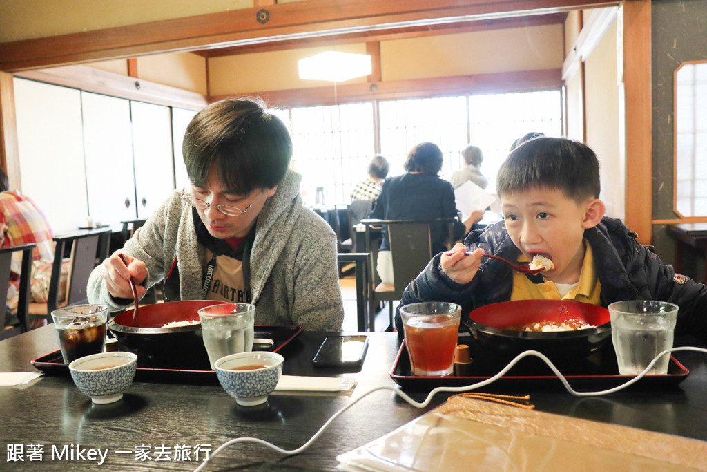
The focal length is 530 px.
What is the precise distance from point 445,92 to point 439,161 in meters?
3.51

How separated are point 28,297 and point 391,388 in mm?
2473

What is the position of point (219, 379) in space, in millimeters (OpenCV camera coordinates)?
(-193, 208, 768)

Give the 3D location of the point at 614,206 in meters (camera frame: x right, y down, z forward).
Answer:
(1.77, -0.20, 3.59)

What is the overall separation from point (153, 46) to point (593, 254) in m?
3.36

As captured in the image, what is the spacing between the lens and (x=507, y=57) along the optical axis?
6508mm

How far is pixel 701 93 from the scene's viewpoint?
2732 mm

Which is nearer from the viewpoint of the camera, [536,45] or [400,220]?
[400,220]

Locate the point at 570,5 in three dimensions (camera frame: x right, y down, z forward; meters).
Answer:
(1.20, -1.27, 2.93)

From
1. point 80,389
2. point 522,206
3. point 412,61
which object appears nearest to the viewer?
point 80,389

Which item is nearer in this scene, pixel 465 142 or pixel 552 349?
pixel 552 349

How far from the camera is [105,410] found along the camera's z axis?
2.56ft

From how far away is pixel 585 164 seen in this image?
1185mm

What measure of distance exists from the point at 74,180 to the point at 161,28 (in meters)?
2.42

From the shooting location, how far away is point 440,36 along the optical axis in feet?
21.9

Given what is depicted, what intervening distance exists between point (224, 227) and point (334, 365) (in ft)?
1.77

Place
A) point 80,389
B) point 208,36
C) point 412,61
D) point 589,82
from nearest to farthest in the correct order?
point 80,389, point 208,36, point 589,82, point 412,61

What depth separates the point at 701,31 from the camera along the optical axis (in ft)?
8.76

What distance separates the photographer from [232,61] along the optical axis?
24.6 feet

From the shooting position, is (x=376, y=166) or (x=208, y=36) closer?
(x=208, y=36)

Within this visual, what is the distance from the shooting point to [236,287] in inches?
58.1

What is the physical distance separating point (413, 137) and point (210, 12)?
3.99 m

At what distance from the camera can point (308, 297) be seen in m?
1.36
